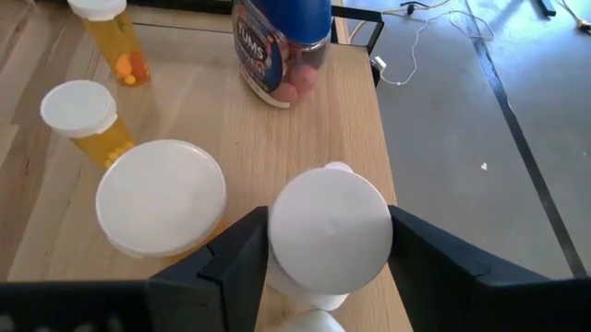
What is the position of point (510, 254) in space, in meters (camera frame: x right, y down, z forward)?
(0.907, 0.382, 1.290)

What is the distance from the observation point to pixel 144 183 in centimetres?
10.9

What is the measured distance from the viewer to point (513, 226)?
4.455ft

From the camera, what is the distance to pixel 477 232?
1.316 metres

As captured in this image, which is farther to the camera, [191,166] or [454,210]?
[454,210]

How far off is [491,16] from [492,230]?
1.657 meters

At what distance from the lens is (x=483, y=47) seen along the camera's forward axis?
1.938m

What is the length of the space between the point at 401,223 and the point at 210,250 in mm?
55

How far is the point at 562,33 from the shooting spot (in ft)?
7.074

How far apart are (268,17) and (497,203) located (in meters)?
1.578

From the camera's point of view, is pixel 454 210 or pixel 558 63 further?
pixel 558 63

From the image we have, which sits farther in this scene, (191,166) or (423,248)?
(191,166)

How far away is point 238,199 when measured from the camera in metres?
0.182

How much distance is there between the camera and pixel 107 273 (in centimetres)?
15.2

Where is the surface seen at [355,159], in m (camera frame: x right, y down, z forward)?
(0.037, -0.005, 0.208)

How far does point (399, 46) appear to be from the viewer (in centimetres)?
181.2

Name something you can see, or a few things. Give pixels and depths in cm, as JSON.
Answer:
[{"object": "wide white lid", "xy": [162, 193], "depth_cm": 10.8}, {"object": "orange bottle", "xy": [88, 120], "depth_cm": 12.3}, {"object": "white-capped bottle", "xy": [330, 226], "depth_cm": 8.7}]

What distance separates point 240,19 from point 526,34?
2.644 metres
